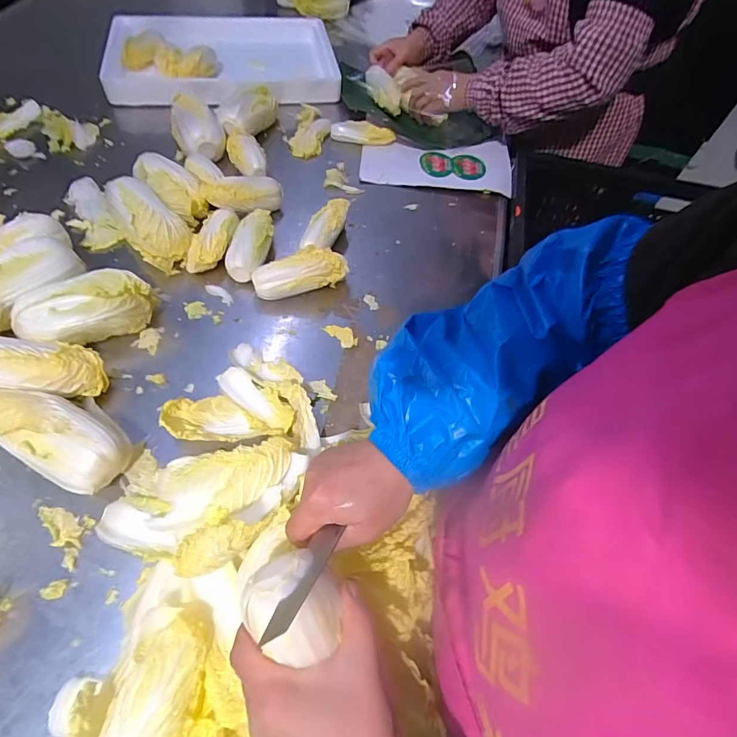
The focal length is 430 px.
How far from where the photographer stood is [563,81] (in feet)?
2.239

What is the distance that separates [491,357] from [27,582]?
1.582ft

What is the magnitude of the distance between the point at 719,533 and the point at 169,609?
0.398 meters

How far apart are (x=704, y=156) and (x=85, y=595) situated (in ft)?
5.787

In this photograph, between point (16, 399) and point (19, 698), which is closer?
point (19, 698)

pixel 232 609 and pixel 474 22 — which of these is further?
pixel 474 22

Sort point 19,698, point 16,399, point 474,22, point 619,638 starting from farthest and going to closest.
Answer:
point 474,22
point 16,399
point 19,698
point 619,638

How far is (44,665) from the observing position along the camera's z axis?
37.5cm

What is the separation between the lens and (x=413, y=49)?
2.919 ft

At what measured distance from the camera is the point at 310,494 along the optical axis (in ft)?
1.032

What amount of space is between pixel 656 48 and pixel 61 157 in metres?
1.014

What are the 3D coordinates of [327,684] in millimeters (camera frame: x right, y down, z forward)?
(-25, 191, 256)

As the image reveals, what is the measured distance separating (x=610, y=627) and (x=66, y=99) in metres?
1.253

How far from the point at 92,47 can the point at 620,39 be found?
1.086 meters

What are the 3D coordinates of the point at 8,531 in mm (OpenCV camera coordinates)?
(-368, 167, 430)

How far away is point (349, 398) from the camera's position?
0.543m

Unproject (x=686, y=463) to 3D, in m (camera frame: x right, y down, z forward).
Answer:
(0.108, 0.032, 0.148)

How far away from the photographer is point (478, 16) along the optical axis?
901 millimetres

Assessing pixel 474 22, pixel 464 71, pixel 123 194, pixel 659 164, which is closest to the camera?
pixel 123 194

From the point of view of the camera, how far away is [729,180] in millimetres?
1383

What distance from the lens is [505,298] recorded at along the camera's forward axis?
0.335m

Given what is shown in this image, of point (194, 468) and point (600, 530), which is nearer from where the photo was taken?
point (600, 530)

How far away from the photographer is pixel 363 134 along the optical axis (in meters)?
0.818
